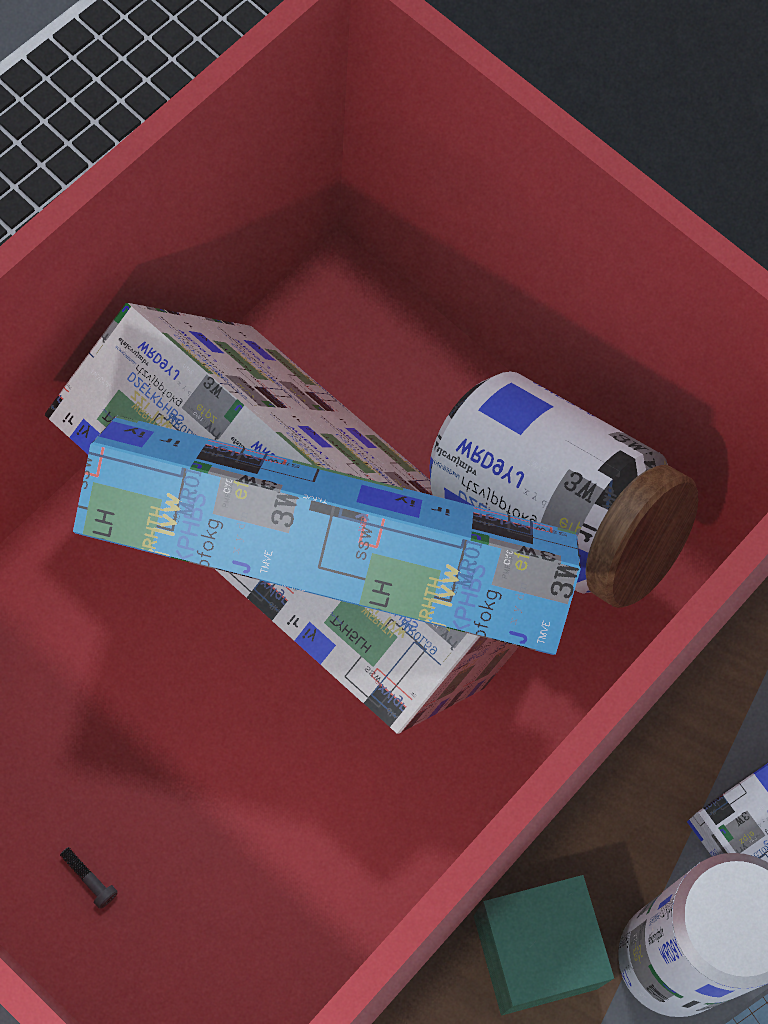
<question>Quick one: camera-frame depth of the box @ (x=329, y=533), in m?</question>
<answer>From the lens, the box @ (x=329, y=533) is about 0.694 meters away.</answer>
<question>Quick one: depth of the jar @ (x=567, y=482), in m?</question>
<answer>From the lens, the jar @ (x=567, y=482) is about 0.780 meters away.</answer>
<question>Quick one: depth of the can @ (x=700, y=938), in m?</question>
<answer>From the lens, the can @ (x=700, y=938) is about 0.708 meters away.</answer>
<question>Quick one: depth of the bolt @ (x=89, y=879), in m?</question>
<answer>From the lens, the bolt @ (x=89, y=879) is about 0.825 meters away.</answer>
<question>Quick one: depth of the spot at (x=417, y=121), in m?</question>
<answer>From the lens, the spot at (x=417, y=121) is about 0.813 meters away.</answer>
